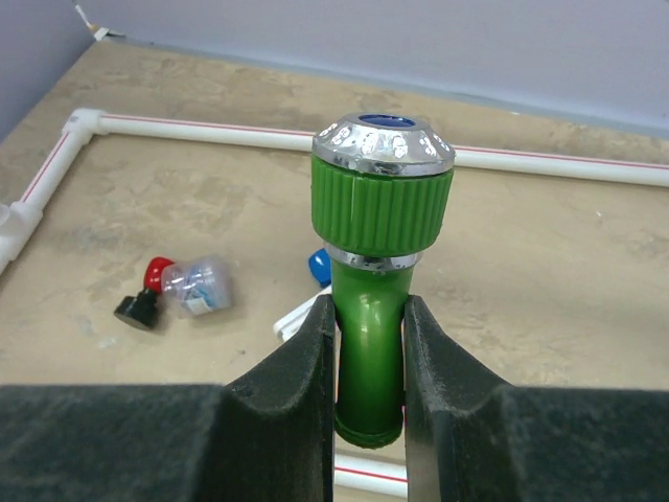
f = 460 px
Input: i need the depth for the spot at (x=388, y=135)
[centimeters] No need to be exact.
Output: About 11 cm.
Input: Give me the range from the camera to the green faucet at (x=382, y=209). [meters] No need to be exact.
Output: About 0.11 m.
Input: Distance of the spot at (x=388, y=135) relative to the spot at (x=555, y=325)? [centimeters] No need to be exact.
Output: About 42 cm.
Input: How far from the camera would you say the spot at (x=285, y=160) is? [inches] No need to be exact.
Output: About 24 in.
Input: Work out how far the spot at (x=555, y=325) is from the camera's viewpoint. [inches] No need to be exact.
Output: About 18 in.
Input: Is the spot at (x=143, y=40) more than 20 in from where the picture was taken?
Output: Yes.
